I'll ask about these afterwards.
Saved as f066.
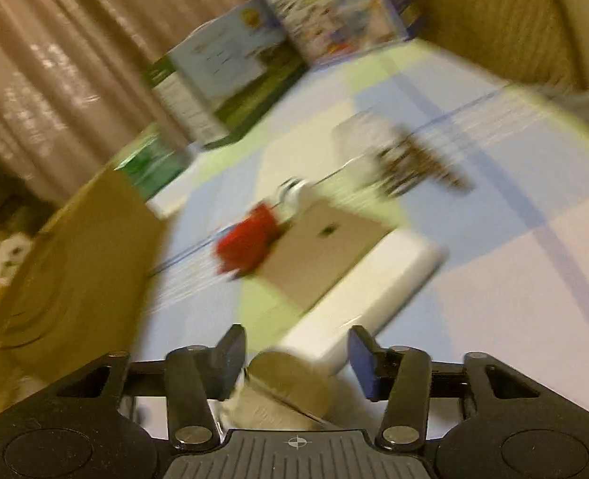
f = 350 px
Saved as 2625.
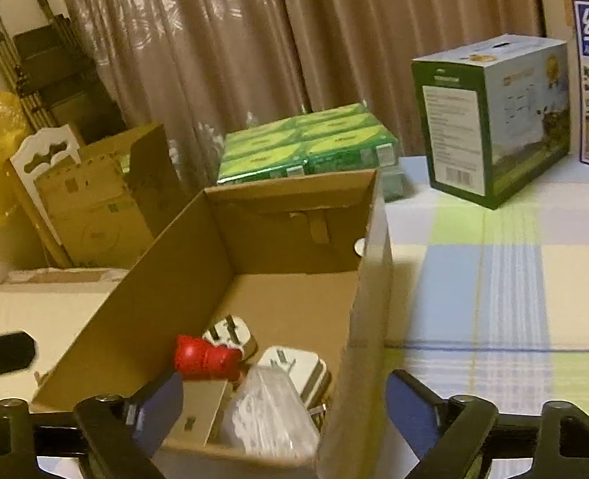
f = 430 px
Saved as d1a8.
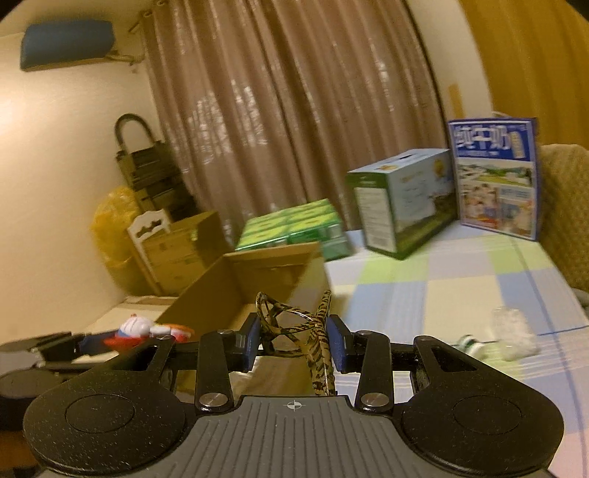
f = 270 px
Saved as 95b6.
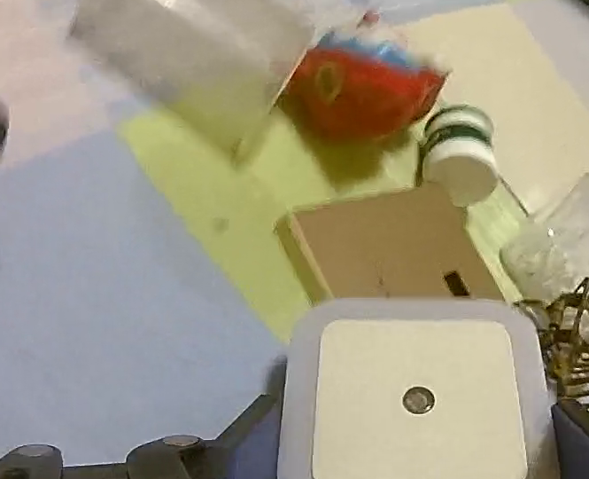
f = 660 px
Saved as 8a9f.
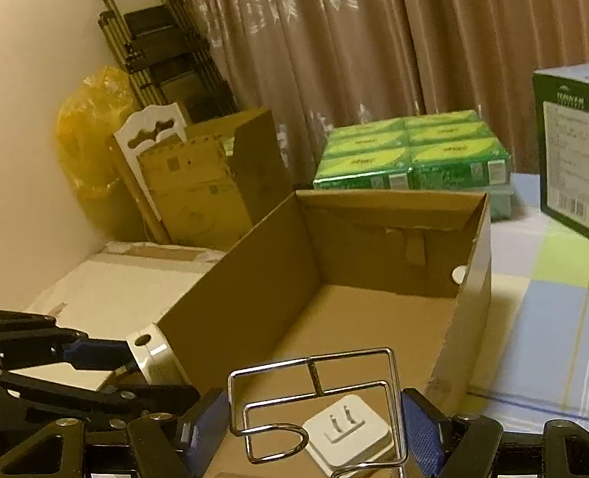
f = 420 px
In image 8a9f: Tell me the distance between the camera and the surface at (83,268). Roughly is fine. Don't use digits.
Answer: One hundred fifty-six centimetres.
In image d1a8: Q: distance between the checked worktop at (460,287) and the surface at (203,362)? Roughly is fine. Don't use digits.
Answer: Fifty centimetres.
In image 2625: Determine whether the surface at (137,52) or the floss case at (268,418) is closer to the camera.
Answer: The floss case at (268,418).
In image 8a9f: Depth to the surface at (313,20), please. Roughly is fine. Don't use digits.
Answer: One hundred fifty-five centimetres.
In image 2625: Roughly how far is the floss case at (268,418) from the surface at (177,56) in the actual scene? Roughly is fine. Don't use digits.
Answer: One hundred seventy-one centimetres.
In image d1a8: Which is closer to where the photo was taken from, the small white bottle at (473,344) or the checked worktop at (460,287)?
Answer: The small white bottle.
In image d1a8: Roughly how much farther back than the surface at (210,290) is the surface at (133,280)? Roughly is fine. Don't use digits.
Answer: One hundred four centimetres.
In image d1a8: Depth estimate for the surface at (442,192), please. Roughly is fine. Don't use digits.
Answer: Sixty-three centimetres.
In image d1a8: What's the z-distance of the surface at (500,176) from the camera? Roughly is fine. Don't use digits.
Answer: Forty-eight centimetres.
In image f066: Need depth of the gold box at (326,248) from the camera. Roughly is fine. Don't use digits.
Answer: Twenty-eight centimetres.
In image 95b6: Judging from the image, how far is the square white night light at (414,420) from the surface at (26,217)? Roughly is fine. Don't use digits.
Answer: Ten centimetres.
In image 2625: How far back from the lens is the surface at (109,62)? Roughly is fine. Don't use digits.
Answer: One hundred eighty centimetres.
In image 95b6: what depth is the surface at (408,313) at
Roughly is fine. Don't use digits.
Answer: Fourteen centimetres.
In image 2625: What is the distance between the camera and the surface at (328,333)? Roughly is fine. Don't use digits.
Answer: Forty-five centimetres.
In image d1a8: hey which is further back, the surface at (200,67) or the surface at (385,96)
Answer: The surface at (200,67).
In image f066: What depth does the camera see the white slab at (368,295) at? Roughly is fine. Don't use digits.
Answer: Twenty-one centimetres.
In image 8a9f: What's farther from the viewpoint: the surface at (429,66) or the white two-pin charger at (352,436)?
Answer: The surface at (429,66).
